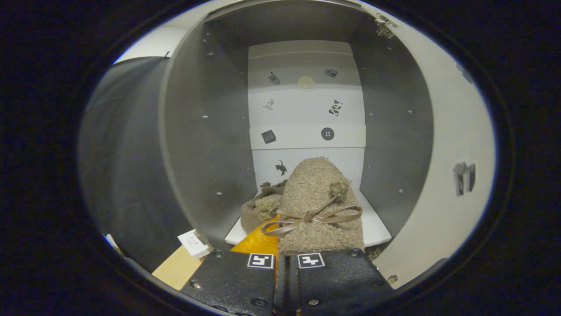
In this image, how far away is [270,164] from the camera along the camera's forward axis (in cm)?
42.9

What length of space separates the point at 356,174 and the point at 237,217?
0.370 metres

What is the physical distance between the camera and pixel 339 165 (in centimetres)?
40.1

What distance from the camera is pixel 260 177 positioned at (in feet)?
1.455

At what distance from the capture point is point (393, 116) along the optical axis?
7.97 inches

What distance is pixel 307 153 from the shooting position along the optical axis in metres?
0.406

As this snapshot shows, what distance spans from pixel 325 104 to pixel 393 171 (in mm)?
270

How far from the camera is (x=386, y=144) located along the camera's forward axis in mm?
245

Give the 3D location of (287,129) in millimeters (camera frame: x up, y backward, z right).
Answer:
(97, -393, 8)

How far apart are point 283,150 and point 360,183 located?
27.8 cm

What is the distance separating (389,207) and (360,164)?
0.654ft

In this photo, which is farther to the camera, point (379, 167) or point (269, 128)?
point (269, 128)

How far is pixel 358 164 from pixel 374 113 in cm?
18.2

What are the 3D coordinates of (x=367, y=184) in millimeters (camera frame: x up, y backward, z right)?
(-81, -348, 239)

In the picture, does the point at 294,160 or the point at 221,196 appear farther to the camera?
the point at 294,160

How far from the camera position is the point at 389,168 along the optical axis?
0.235m

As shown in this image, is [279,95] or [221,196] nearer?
[221,196]

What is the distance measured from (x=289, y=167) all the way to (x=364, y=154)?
236 millimetres

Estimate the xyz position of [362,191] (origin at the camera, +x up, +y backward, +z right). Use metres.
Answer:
(-0.114, -0.384, 0.245)

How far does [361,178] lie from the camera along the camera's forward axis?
0.402 metres

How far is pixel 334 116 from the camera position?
1.195 feet
